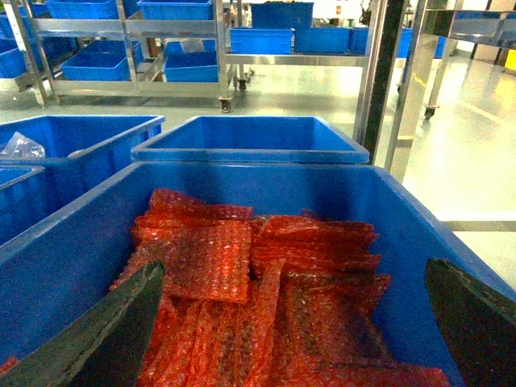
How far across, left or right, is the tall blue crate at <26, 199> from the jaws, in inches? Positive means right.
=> -12
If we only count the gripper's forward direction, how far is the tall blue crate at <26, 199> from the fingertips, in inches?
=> 11
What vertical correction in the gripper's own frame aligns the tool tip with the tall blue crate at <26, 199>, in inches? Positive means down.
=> 5
